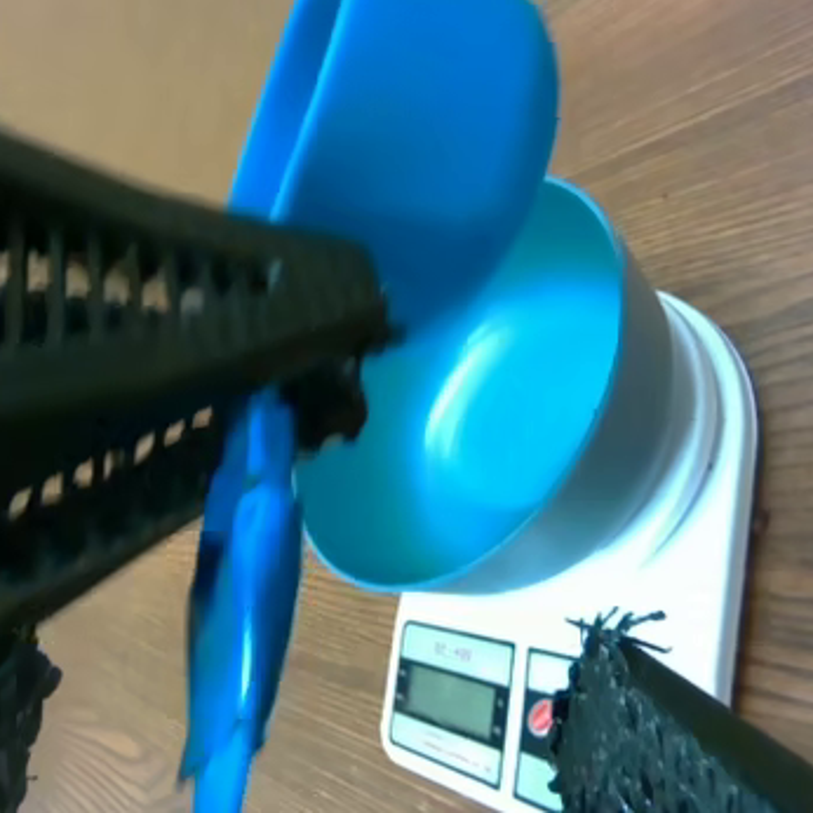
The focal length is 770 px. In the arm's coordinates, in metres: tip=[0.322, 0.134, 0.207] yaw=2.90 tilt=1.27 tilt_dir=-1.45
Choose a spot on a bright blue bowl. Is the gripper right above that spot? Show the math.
Bright blue bowl: pixel (398, 151)
Where the gripper would land: (308, 667)
Offset right in the image ≈ 0.029 m
Offset up in the image ≈ 0.070 m
Image right, in the arm's axes = (cos(yaw), sin(yaw)) = (cos(2.90), sin(2.90)) = (-0.971, 0.239)
Image up, in the arm's axes = (-sin(yaw), cos(yaw)) = (-0.239, -0.971)
Move = offset right * image right + offset up * image up = 0.029 * (-0.971, 0.239) + 0.070 * (-0.239, -0.971) = (-0.045, -0.061) m
Target = tip + move = (0.322, 0.134) + (-0.045, -0.061) = (0.277, 0.073) m
Length of the move = sqrt((-0.045)^2 + (-0.061)^2) = 0.076 m
Lined up (within 0.02 m)? 0.076 >= 0.02, so no
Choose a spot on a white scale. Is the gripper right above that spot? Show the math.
White scale: pixel (487, 647)
Where the gripper would land: (308, 667)
Offset right in the image ≈ -0.119 m, after correcting for the viewing angle (in raw pixels, the point is right of the landing spot)
Offset up in the image ≈ 0.081 m
Image right, in the arm's axes = (cos(yaw), sin(yaw)) = (cos(2.90), sin(2.90)) = (-0.971, 0.239)
Image up, in the arm's axes = (-sin(yaw), cos(yaw)) = (-0.239, -0.971)
Move = offset right * image right + offset up * image up = -0.119 * (-0.971, 0.239) + 0.081 * (-0.239, -0.971) = (0.096, -0.107) m
Target = tip + move = (0.322, 0.134) + (0.096, -0.107) = (0.418, 0.027) m
Length of the move = sqrt(0.096^2 + (-0.107)^2) = 0.144 m
Lined up (within 0.02 m)? 0.144 >= 0.02, so no
